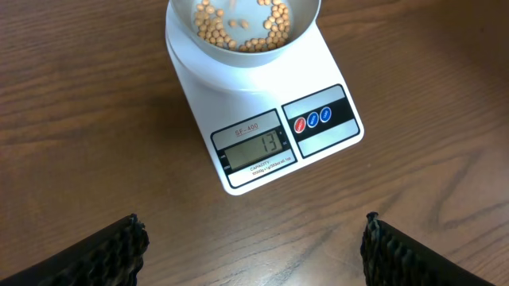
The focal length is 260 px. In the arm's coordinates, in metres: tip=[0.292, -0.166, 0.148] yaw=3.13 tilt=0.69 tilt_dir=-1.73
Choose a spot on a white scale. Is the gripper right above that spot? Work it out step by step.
White scale: pixel (274, 111)
Spot straight below the gripper: (235, 215)
Gap right in the image ≈ 0.034 m
Gap up in the image ≈ 0.097 m
Image right, in the arm's axes = (cos(yaw), sin(yaw)) = (cos(3.13), sin(3.13)) = (-1.000, 0.012)
Image up, in the arm's axes = (-sin(yaw), cos(yaw)) = (-0.012, -1.000)
Move = gap right * image right + gap up * image up = 0.034 * (-1.000, 0.012) + 0.097 * (-0.012, -1.000) = (-0.035, -0.097) m
New position = tip + move = (0.292, -0.166) + (-0.035, -0.097) = (0.257, -0.263) m
Distance to move = sqrt((-0.035)^2 + (-0.097)^2) = 0.103 m
Lined up (within 0.02 m)? 0.103 >= 0.02, so no
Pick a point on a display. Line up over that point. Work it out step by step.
Display: pixel (260, 146)
Spot straight below the gripper: (235, 215)
Gap right in the image ≈ 0.021 m
Gap up in the image ≈ 0.063 m
Image right, in the arm's axes = (cos(yaw), sin(yaw)) = (cos(3.13), sin(3.13)) = (-1.000, 0.012)
Image up, in the arm's axes = (-sin(yaw), cos(yaw)) = (-0.012, -1.000)
Move = gap right * image right + gap up * image up = 0.021 * (-1.000, 0.012) + 0.063 * (-0.012, -1.000) = (-0.022, -0.063) m
New position = tip + move = (0.292, -0.166) + (-0.022, -0.063) = (0.270, -0.229) m
Distance to move = sqrt((-0.022)^2 + (-0.063)^2) = 0.067 m
Lined up to begin with (within 0.02 m)? 0.067 >= 0.02, so no
